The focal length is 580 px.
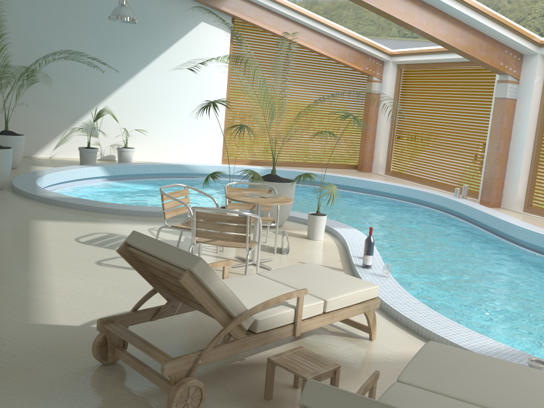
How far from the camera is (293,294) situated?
3587mm

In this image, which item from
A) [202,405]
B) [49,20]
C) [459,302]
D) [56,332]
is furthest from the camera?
[49,20]

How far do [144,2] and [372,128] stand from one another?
675cm

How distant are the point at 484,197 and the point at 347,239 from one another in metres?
5.52

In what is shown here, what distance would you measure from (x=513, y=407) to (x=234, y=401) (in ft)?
4.97

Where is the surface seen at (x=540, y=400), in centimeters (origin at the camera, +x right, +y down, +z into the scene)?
(126, 92, 269)

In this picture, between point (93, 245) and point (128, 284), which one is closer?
point (128, 284)

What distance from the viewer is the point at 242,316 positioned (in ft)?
10.9

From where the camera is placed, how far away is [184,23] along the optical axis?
543 inches

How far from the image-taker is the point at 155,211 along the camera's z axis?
804 cm

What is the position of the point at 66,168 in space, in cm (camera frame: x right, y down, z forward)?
(-398, -70, 1139)

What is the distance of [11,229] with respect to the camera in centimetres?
674

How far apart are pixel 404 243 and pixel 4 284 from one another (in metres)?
5.79

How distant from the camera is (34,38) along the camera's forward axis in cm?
1268

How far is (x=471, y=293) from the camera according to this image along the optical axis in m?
6.60

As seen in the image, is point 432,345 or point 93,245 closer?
point 432,345

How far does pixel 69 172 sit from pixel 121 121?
9.42 feet

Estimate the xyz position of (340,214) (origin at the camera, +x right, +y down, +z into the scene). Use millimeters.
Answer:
(1283, 196, 10829)

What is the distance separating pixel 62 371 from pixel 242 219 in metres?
2.12

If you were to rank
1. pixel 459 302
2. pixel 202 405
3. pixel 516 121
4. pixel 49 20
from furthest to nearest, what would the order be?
pixel 49 20 > pixel 516 121 > pixel 459 302 > pixel 202 405

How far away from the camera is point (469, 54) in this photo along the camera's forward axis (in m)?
10.6

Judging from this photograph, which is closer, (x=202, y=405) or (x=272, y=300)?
(x=202, y=405)

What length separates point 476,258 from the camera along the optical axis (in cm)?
827
